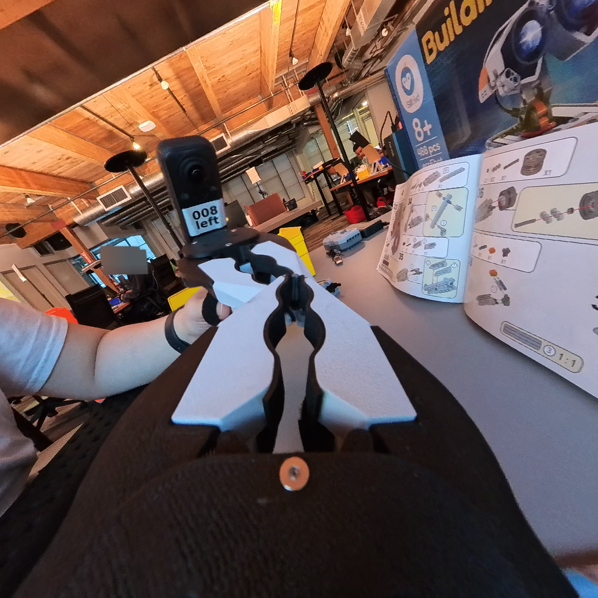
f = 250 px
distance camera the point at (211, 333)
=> The point at (211, 333) sits about 9.2 centimeters away.
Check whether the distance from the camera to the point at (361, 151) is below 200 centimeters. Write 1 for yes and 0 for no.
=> 0
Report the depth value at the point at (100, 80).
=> It's 223.1 centimeters away.
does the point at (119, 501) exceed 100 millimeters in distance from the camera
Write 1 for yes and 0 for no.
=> 0
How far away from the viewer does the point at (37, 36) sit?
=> The camera is 205.9 centimeters from the point at (37, 36).
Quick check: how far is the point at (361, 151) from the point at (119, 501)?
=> It comes to 395.1 centimeters.
